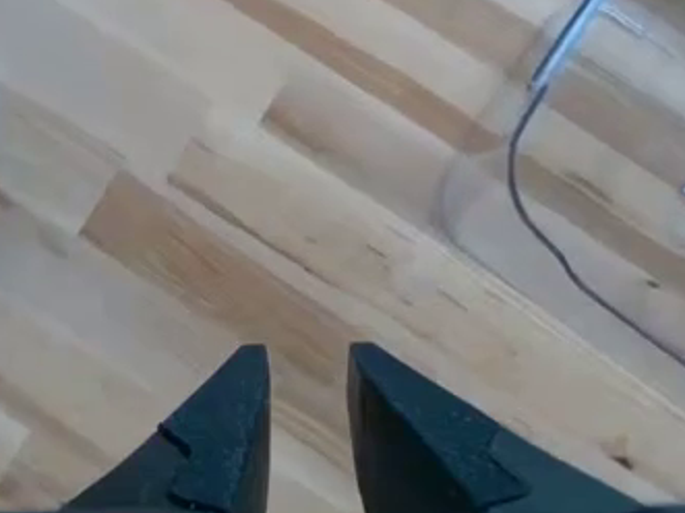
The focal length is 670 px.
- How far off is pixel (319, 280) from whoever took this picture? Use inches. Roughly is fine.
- approx. 13 inches
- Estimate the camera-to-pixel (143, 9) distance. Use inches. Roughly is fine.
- approx. 12 inches
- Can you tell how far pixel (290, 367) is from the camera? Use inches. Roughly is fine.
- approx. 13 inches
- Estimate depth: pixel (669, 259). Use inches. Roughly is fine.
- approx. 14 inches
